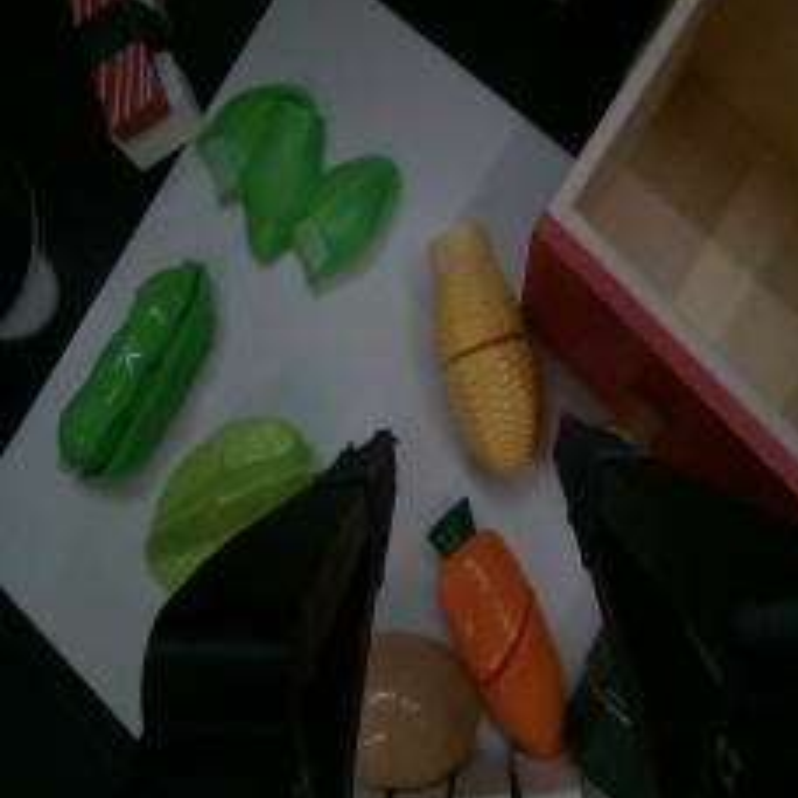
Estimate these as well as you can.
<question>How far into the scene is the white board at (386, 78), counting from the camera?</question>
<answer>about 27.3 centimetres</answer>
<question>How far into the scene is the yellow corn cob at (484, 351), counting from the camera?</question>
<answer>about 21.3 centimetres</answer>
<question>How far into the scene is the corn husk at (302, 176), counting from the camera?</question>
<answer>about 25.6 centimetres</answer>
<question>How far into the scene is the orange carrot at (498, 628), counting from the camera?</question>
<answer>about 20.0 centimetres</answer>
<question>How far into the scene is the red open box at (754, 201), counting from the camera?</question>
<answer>about 24.7 centimetres</answer>
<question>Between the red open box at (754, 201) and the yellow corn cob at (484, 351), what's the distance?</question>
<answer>about 14.0 centimetres</answer>
